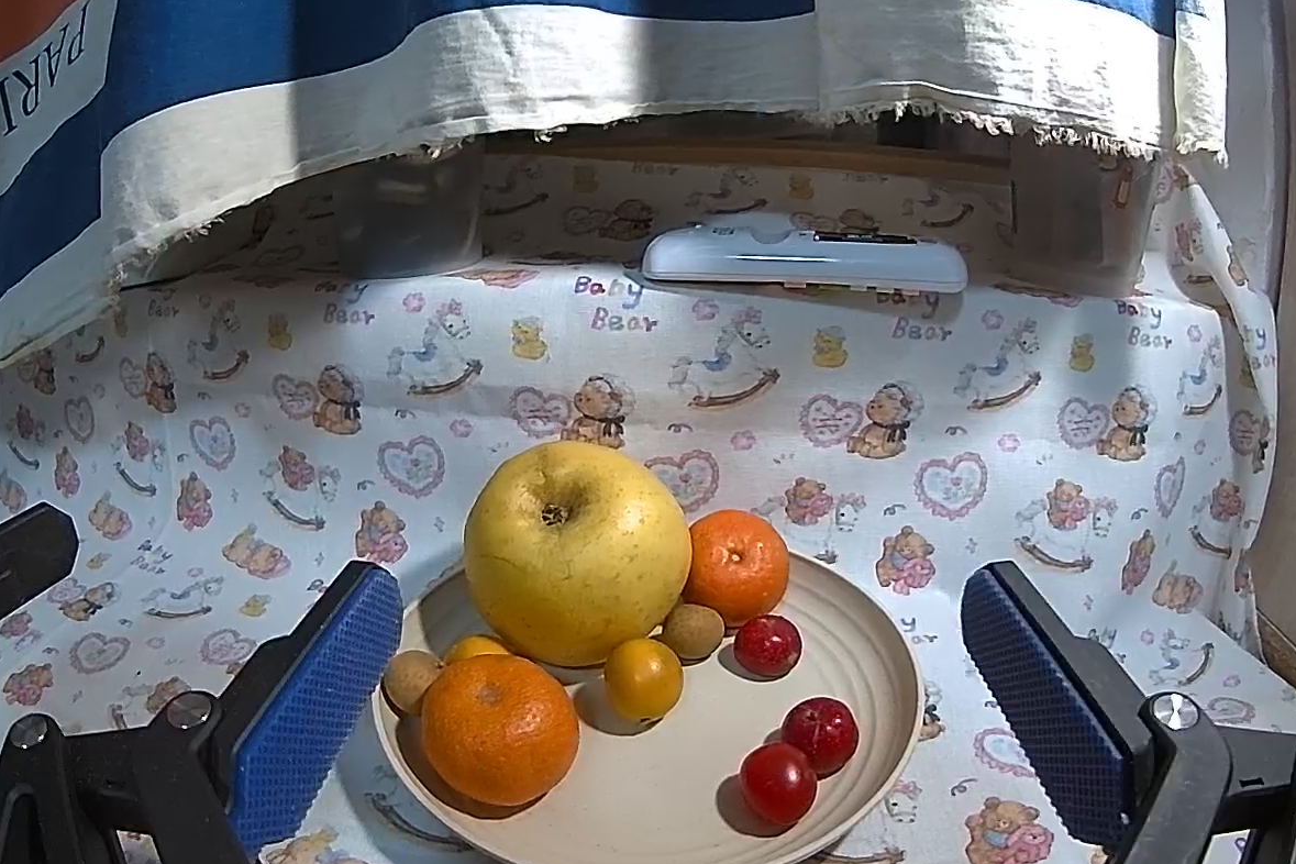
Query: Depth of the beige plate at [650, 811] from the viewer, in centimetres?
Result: It's 17.9 cm away.
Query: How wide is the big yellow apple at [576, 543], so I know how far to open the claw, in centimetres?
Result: My estimate is 8.1 cm.
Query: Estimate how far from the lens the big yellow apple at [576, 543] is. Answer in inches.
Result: That's 8.7 in.
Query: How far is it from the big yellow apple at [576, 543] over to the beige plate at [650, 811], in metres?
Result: It comes to 0.094 m.
